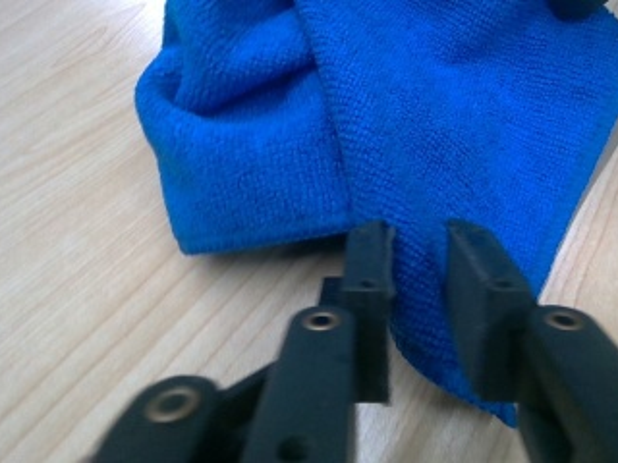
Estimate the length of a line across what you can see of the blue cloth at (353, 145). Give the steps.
True size ≈ 13.3 cm
Opposite edges: (147, 72), (569, 221)
Size in the image = √((569 − 147)² + (221 − 72)²) = 448 px
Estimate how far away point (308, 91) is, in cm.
10.9
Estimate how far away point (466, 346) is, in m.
0.081
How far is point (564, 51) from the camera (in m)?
0.157
